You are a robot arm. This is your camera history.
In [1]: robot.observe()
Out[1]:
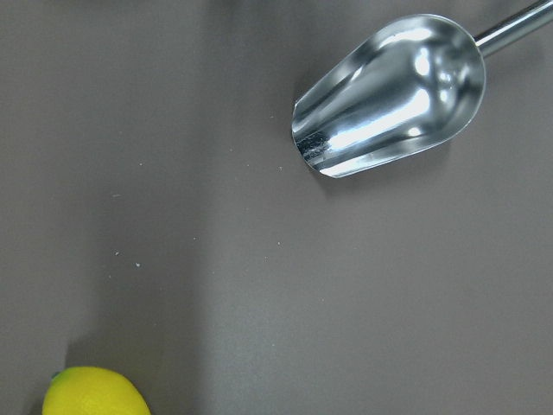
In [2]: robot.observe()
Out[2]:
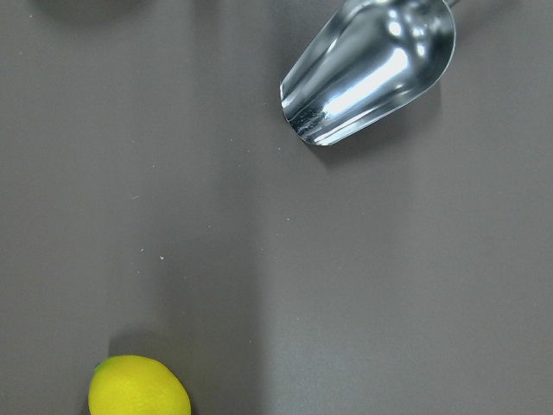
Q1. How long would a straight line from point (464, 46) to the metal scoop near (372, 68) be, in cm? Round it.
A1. approx. 9cm

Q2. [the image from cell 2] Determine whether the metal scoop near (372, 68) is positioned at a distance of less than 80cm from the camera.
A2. yes

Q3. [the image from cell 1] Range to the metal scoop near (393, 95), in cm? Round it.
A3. approx. 31cm

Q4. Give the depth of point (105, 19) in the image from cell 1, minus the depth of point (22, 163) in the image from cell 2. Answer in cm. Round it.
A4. -5cm

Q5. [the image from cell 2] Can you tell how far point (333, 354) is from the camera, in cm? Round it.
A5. approx. 35cm

